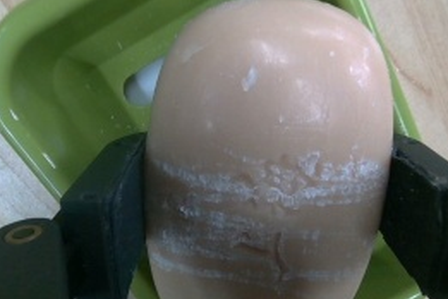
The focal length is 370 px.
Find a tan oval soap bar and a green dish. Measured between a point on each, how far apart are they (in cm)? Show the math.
Tan oval soap bar: pixel (268, 138), depth ≈ 6.6 cm
Green dish: pixel (90, 31), depth ≈ 9.9 cm
Difference across the image ≈ 5.4 cm
Depth difference = 9.9 − 6.6 = 3.3 cm
Total distance = √(difference across the image² + depth difference²) = √(5.4² + 3.3²) = 6.3 cm
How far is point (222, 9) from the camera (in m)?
0.068
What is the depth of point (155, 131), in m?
0.074
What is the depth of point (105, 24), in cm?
10.1
